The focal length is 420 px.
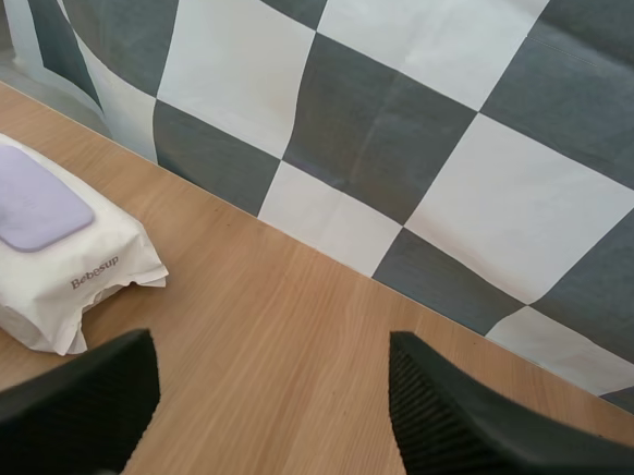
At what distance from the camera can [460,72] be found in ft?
1.134

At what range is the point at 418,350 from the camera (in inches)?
3.99

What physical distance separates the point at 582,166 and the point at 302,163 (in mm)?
269

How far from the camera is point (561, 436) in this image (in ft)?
0.206

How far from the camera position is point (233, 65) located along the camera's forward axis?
42.4 centimetres

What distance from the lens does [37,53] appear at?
510mm

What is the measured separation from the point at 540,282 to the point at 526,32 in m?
0.241

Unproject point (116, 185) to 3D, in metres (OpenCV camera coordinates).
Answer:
(-0.227, -0.058, 0.475)

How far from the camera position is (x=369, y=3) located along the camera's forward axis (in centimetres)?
33.9

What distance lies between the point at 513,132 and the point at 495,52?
0.223ft

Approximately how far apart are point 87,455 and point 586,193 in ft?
1.323

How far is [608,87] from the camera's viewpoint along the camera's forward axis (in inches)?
12.41

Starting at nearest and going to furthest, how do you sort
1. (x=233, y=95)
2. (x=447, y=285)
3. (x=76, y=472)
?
(x=76, y=472), (x=233, y=95), (x=447, y=285)

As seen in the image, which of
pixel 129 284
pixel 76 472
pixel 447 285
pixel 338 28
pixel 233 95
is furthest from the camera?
pixel 447 285

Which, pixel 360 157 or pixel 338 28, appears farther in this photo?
pixel 360 157

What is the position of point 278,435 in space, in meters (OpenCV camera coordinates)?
(-0.032, 0.167, 0.356)

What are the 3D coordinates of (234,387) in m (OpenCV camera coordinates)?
(-0.072, 0.131, 0.370)

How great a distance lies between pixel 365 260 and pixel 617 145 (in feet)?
0.895

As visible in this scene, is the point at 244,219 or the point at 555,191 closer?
the point at 555,191

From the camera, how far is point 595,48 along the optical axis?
30.5cm

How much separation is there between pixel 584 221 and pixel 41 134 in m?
0.581

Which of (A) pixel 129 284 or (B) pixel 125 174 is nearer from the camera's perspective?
(A) pixel 129 284

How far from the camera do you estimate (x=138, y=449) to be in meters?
0.315
